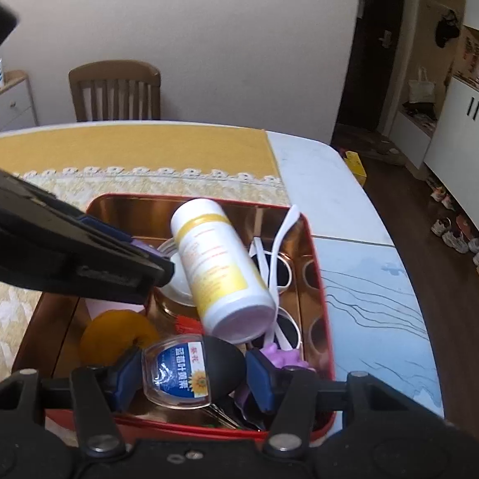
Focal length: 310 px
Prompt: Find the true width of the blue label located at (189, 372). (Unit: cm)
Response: 2.1 centimeters wide.

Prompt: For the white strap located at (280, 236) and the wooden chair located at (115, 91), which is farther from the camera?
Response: That's the wooden chair.

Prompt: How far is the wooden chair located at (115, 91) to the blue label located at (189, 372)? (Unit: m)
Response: Roughly 1.191 meters in a straight line.

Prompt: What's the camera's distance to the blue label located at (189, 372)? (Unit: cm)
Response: 13.1 centimeters from the camera.

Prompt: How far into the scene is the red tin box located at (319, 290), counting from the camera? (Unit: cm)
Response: That's 19.2 centimeters.

